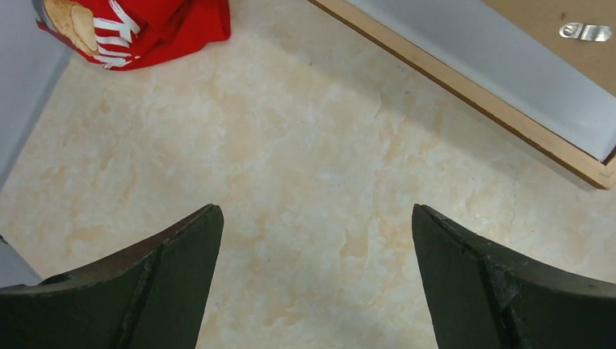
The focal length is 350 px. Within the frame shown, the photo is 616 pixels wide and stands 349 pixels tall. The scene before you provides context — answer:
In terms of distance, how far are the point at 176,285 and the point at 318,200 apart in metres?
0.282

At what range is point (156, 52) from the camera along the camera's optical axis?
42.5cm

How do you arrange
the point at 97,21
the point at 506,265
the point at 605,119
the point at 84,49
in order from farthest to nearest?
the point at 84,49, the point at 97,21, the point at 605,119, the point at 506,265

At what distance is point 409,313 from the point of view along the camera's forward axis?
35.6cm

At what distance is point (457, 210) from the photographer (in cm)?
34.1

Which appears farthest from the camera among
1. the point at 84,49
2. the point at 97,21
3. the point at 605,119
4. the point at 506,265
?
the point at 84,49

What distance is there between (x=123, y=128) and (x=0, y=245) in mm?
296

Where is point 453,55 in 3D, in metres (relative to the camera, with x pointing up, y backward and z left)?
(0.114, -0.327, -0.139)

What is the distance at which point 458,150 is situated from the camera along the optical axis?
33.9cm

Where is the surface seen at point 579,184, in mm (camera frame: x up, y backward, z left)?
(-9, -310, -248)

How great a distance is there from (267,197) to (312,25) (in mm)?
198

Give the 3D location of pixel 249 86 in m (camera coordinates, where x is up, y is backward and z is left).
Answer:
(0.101, -0.404, 0.068)

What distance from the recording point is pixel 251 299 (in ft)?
1.338

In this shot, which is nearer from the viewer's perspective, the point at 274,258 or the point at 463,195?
the point at 463,195

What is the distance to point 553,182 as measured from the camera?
0.316 meters

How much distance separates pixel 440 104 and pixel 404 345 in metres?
0.248

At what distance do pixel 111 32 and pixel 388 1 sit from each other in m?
0.301

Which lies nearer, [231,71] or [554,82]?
[554,82]

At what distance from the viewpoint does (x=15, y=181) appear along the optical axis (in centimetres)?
51.6

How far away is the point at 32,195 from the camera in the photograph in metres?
0.506

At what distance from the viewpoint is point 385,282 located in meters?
0.363

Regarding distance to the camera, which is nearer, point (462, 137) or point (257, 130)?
point (462, 137)

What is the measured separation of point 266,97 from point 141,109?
0.174 m
